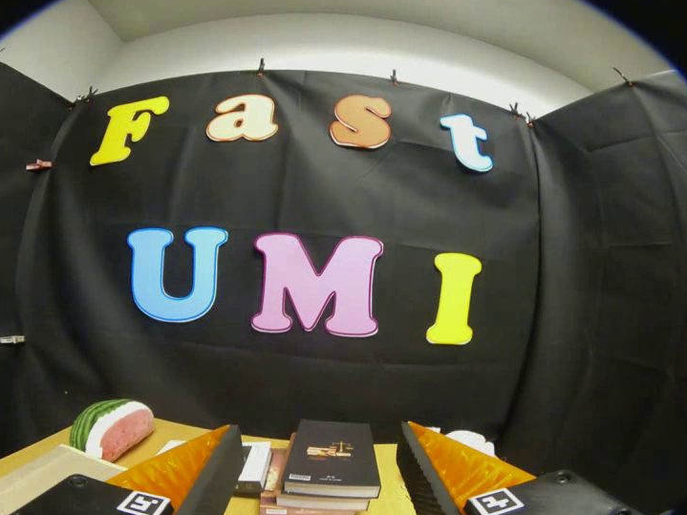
<question>What's the range from the camera to the stacked books @ [327, 475] in cm? Answer in a sentence.</question>
<answer>The range from the camera to the stacked books @ [327, 475] is 39.2cm.</answer>
<question>From the stacked books @ [327, 475], how far is point [129, 427] in cm? Answer in a sentence.</question>
<answer>The distance of the stacked books @ [327, 475] from point [129, 427] is about 50.1cm.</answer>
<question>how far away is point [176, 250] from the camera in this shot
Measure in cm. Answer in a sentence.</question>
<answer>The image puts point [176, 250] at a depth of 87.0cm.</answer>
<question>Which lies at the greater depth: point [129, 427] or point [457, 300]? Answer in a sentence.</question>
<answer>Of point [129, 427] and point [457, 300], the one with the larger depth is point [457, 300].</answer>
<question>Distance from point [559, 263] to point [459, 377] in cm? Answer in a sentence.</question>
<answer>Measured in 3D, the distance from point [459, 377] to point [559, 263] is 60.9cm.</answer>
<question>Point [320, 181] is how far from the camera in cm? Answer in a sentence.</question>
<answer>Relative to the camera, point [320, 181] sits at a depth of 95.1cm.</answer>
